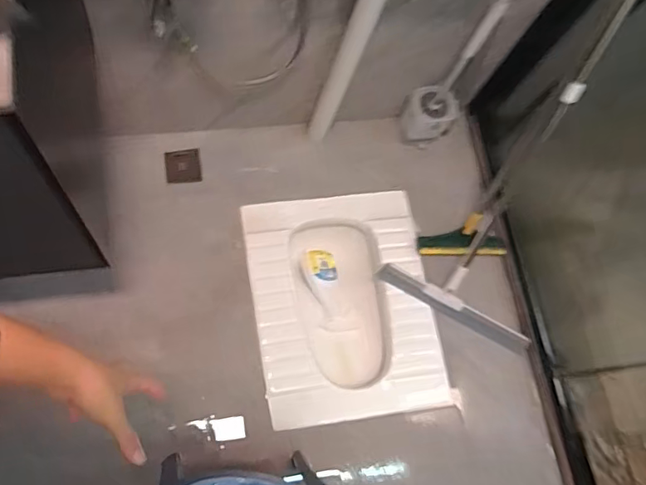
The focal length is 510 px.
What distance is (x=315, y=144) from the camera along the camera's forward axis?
4.558ft

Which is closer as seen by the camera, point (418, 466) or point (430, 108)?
point (418, 466)

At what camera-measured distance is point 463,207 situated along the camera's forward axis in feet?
4.632

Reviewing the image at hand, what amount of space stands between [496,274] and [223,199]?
702mm

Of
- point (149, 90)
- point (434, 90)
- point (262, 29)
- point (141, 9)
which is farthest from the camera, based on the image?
point (434, 90)

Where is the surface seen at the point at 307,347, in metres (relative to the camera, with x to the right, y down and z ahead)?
(-0.040, 0.249, 1.198)

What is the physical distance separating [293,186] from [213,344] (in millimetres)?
451

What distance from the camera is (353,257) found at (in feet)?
4.449

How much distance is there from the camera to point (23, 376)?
1.242 ft

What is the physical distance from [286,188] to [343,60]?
337 millimetres

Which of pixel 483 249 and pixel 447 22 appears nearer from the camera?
pixel 447 22

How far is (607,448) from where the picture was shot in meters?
1.209

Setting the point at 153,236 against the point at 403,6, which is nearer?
the point at 403,6

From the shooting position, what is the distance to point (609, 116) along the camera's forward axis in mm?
1375

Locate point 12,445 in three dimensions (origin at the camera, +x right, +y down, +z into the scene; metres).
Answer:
(-0.744, 0.486, 1.117)

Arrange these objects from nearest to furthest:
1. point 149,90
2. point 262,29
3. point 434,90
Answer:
1. point 262,29
2. point 149,90
3. point 434,90

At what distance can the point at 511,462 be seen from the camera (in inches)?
47.68

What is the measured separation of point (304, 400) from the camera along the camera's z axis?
1.152 m

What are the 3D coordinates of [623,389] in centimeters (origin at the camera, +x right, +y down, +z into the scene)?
(75.6, 37.7, 137.8)

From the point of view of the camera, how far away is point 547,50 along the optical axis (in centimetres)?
125.2

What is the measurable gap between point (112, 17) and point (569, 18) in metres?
0.931

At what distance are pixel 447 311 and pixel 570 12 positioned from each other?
681 millimetres

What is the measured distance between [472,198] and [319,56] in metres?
0.567
